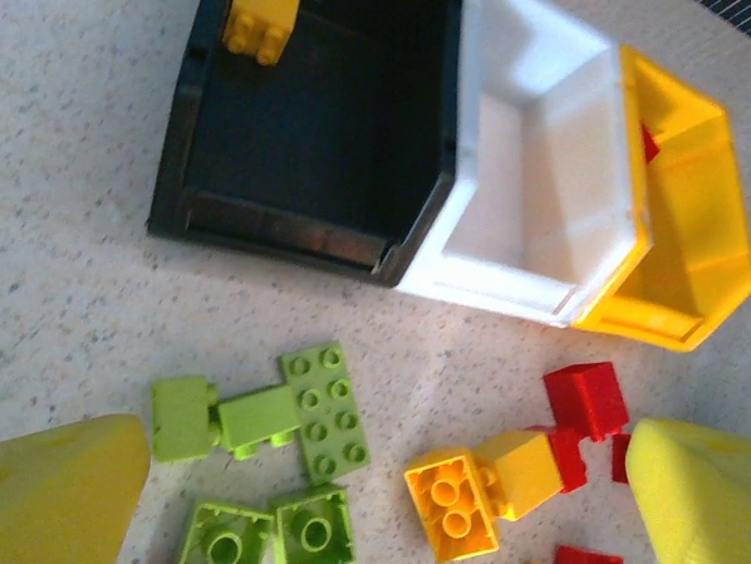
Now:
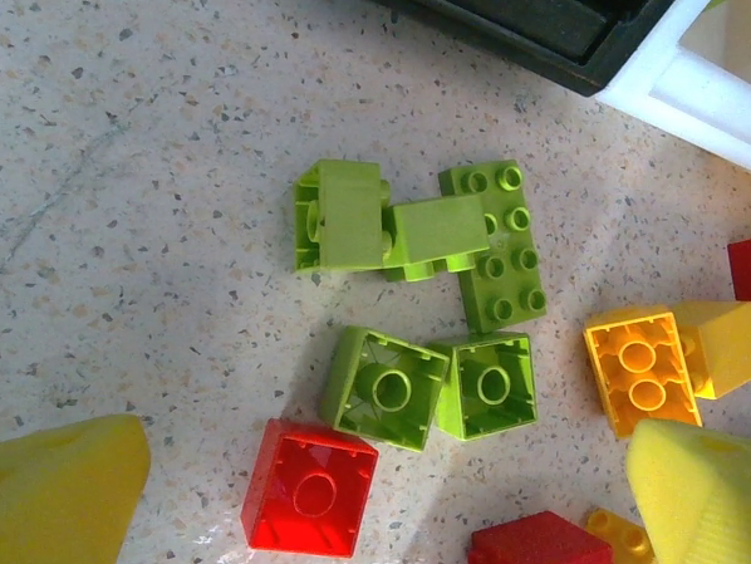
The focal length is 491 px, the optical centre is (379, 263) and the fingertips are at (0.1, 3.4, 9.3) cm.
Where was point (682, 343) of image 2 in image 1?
[481, 477]
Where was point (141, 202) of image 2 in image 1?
[20, 417]
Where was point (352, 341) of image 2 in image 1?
[192, 512]
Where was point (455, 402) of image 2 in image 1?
[281, 554]
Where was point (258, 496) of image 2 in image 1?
out of view
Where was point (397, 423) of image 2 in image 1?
out of view
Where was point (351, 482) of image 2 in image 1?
out of view
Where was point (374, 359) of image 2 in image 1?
[220, 521]
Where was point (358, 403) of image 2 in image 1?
out of view
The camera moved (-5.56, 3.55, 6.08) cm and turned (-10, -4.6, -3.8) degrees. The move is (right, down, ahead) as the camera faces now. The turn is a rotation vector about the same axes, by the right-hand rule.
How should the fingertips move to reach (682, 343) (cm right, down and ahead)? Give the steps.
Match in image 1: (481, 477)
Lens distortion: small
Without the rotation = (481, 477) rotated by (10, 4.6, 3.8) degrees = (504, 391)
Shift in x = 504 - 682 = -178 px
Pixels from centre = 504 - 379 = 125 px
Depth = (focal length · move right - pixels from centre · move ahead) / shift = (491 · (-5.56) - 125 · 6.08) / (-178) = (-2729.96 - 760) / (-178) = -3489.96 / (-178) = 19.6 cm
Right of the camera ≈ 12.3 cm
Down from the camera ≈ 3.3 cm
Offset = (right, down, depth) - fingertips = (12.3, 3.3, 19.6) - (0.1, 3.4, 9.3) = (12.2, -0.1, 10.3) cm
Would closing now pinch that exact spot? no
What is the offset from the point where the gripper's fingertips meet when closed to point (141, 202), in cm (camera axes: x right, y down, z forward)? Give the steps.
Match in image 1: (20, 417)
Lens distortion: small
Without the rotation = (20, 417) rotated by (10, 4.6, 3.8) degrees = (82, 301)
Shift in y = 301 - 202 = 99 px
Pixels from centre = 301 - 263 = 38 px
Depth = (focal length · move down - pixels from centre · move ahead) / shift = (491 · 3.55 - 38 · 6.08) / 99 = (1743.05 - 231.04) / 99 = 1512.01 / 99 = 15.3 cm
Right of the camera = (x - centre x) · depth / focal length = (141 - 379) · 15.3 / 491 = -7.4 cm
Down from the camera = (y - centre y) · depth / focal length = (202 - 263) · 15.3 / 491 = -1.9 cm
Offset = (right, down, depth) - fingertips = (-7.4, -1.9, 15.3) - (0.1, 3.4, 9.3) = (-7.5, -5.3, 6.0) cm
Would closing now pinch that exact spot? no
